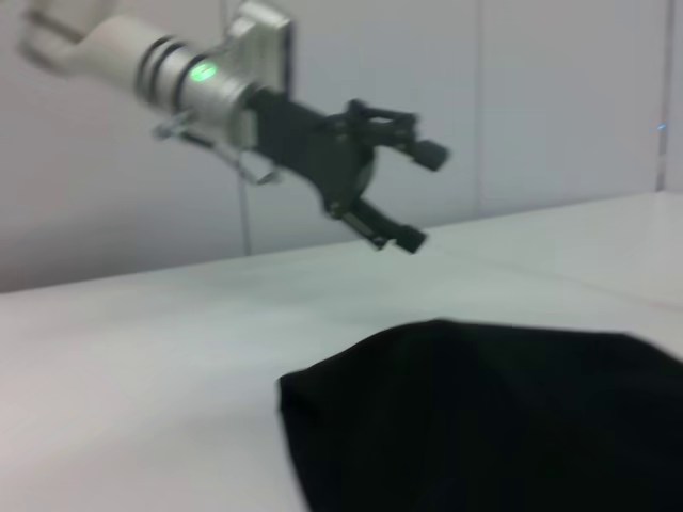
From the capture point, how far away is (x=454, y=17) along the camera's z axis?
35.91 inches

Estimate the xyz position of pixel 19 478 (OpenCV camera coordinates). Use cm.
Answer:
(-16.8, 11.3, 33.4)

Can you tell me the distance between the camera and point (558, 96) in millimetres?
1039

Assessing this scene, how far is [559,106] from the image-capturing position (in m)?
1.045

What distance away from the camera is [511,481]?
0.301 meters

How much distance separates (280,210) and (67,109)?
276 millimetres

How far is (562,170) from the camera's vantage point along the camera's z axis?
108.1 cm

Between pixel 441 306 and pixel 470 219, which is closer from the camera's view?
pixel 441 306

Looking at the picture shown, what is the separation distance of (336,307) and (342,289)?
0.198 feet

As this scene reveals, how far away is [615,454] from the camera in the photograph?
0.320 metres

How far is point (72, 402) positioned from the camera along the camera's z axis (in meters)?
0.419

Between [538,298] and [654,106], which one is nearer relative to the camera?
[538,298]

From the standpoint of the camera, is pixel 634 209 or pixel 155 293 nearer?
pixel 155 293

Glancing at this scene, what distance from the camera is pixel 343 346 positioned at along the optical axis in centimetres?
49.7

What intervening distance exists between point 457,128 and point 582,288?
0.413 m

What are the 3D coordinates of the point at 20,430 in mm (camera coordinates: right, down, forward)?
(-193, 102, 385)

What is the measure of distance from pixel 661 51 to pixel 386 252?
67.7 centimetres

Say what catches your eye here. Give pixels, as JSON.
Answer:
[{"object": "shirt", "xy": [503, 417]}]
